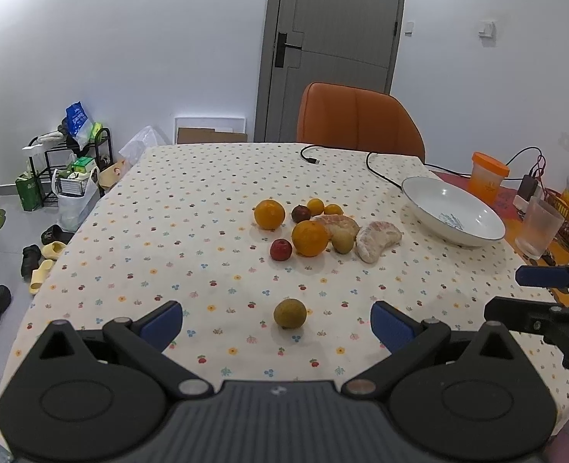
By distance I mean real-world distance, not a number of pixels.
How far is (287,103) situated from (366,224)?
5.077 feet

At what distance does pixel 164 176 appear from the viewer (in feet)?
1.511

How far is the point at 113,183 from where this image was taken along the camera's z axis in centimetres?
153.8

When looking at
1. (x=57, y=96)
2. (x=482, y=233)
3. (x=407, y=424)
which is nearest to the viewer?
(x=407, y=424)

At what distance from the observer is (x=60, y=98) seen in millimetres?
1347

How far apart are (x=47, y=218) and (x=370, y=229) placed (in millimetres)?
2050

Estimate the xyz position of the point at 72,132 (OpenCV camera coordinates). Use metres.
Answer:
(-1.295, -0.615, 1.319)

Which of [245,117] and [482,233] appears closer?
[482,233]

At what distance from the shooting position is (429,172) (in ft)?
2.153

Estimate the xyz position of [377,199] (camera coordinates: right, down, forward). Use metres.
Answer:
(0.157, -0.054, 0.466)

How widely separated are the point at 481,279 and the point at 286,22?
171.8 cm

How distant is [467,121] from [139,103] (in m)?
1.857

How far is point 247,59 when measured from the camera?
1.509m

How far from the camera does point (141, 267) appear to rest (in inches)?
10.81

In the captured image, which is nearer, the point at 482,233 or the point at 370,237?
the point at 370,237

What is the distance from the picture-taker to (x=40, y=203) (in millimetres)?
1523

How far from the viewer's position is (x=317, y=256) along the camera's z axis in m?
0.326

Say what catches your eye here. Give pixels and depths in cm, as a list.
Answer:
- brownish-green fruit [343, 242]: 33.0 cm
- dotted tablecloth [173, 217]: 35.9 cm
